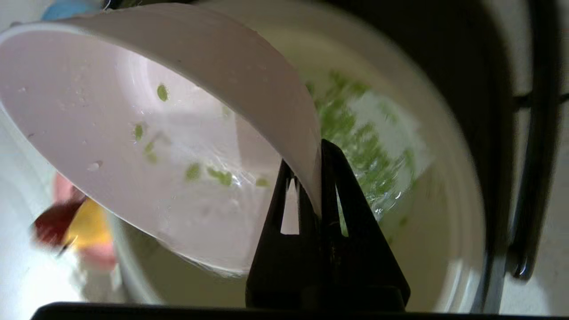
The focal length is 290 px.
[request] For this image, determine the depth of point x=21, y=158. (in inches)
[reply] 22.8 in
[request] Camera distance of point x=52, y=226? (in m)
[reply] 0.429 m
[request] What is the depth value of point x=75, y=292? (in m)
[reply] 0.597 m
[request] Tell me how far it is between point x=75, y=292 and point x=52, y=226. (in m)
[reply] 0.259 m
